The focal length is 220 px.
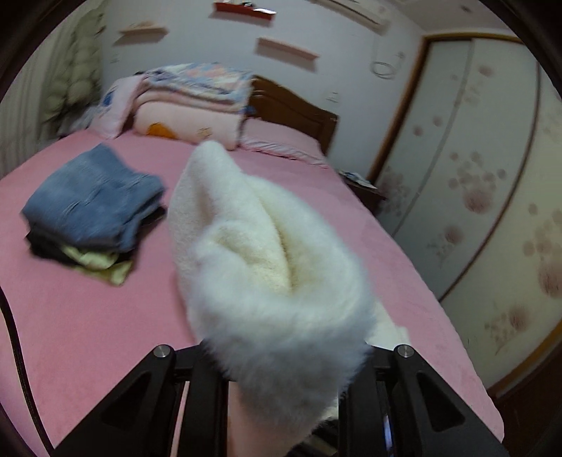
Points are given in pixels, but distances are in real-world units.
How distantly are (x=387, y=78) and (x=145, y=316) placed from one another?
91.95 inches

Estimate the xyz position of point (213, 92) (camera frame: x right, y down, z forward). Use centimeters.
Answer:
(-35.1, -76.1, 89.9)

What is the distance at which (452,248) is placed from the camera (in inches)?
41.04

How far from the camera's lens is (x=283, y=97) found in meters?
1.439

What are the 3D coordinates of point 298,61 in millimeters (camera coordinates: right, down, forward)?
(147, -1466, 1341)

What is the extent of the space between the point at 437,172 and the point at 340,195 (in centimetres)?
91.2

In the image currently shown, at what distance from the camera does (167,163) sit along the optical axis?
2.400 feet

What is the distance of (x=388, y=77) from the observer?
142.3 cm

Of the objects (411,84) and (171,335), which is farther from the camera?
(411,84)

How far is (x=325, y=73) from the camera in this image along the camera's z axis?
1416mm

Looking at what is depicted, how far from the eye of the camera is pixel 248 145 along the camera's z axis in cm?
127.6

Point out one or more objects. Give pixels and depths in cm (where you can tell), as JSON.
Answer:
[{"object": "pink bed", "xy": [88, 334]}, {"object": "wardrobe", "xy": [491, 196]}, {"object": "wooden headboard", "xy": [295, 105], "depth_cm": 147.8}, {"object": "fluffy white garment", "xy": [277, 267]}]

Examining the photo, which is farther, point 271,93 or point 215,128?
point 271,93

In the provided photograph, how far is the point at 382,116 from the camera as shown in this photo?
1661mm

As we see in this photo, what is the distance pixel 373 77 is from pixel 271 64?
3.040 ft

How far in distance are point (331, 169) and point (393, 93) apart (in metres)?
1.124

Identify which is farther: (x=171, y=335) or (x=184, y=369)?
(x=171, y=335)

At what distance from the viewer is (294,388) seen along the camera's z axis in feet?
0.200
